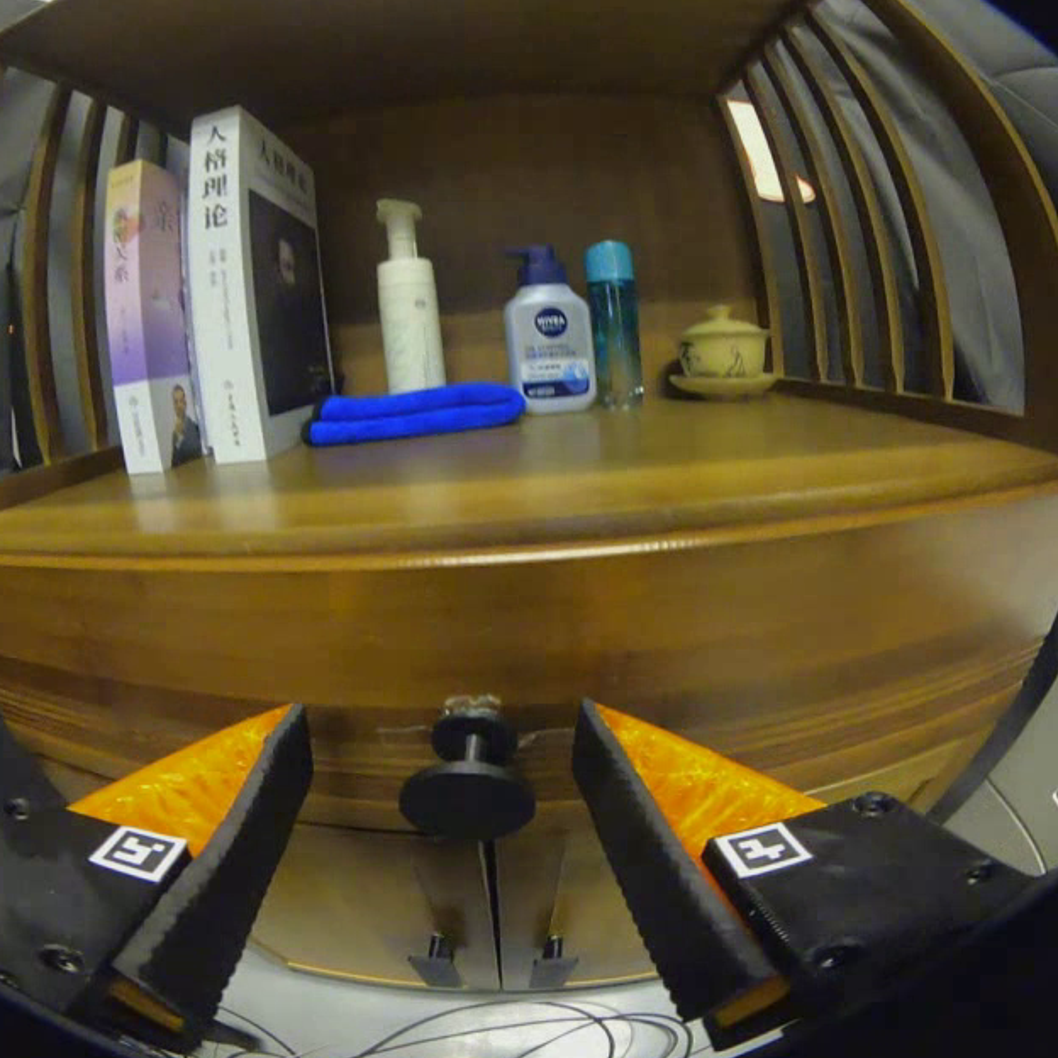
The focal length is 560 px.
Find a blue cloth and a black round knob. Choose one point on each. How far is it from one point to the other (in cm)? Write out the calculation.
Blue cloth: at (456, 407), depth ≈ 33.5 cm
Black round knob: at (463, 801), depth ≈ 11.7 cm
Gap across the image ≈ 14.7 cm
Depth gap = 33.5 − 11.7 = 21.8 cm
Distance = √(gap across the image² + depth gap²) = √(14.7² + 21.8²) = 26.3 cm
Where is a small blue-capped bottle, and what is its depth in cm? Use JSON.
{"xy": [614, 314], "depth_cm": 37.4}
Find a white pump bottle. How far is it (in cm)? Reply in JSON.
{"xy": [404, 272], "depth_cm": 36.7}
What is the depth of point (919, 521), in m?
0.135
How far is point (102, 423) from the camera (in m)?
0.323
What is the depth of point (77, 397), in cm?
30.2
